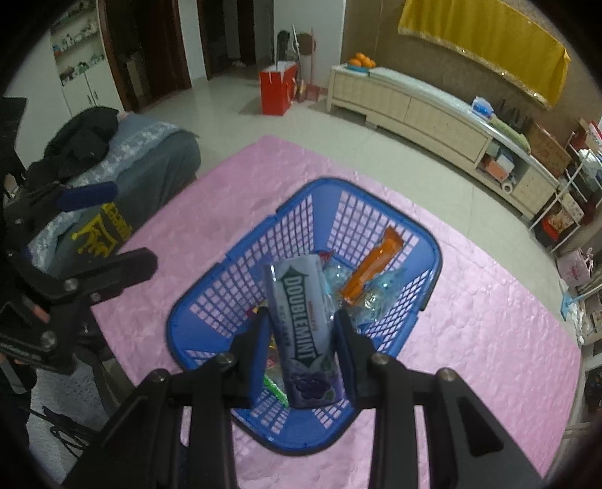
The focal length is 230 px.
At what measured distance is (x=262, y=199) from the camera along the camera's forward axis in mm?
415

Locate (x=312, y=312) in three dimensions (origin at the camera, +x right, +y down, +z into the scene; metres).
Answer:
(0.005, 0.024, 0.094)

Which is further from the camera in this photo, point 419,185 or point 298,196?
point 419,185

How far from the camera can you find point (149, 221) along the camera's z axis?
1.268ft

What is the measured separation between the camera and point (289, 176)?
44.9 centimetres

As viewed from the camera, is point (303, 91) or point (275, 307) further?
point (303, 91)

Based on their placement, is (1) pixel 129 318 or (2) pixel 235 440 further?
(1) pixel 129 318

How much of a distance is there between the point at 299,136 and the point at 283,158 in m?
0.958

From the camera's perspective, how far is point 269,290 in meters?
0.099

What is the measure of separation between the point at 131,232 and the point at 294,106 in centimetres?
153.2

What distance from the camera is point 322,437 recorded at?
5.24 inches

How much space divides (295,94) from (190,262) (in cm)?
177.1

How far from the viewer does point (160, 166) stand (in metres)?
0.552

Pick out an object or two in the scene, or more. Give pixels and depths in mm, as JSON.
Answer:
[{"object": "grey-purple Doublemint gum pack", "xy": [301, 319], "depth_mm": 95}, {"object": "orange stick pack", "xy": [370, 271], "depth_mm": 260}, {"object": "blue plastic basket", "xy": [432, 240], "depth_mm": 226}]

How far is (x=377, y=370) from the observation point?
0.225 ft

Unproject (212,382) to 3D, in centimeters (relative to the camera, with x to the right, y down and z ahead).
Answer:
(-2.8, 4.0, 6.0)

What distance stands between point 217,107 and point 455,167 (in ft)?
6.255

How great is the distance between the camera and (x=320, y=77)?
1.557 metres
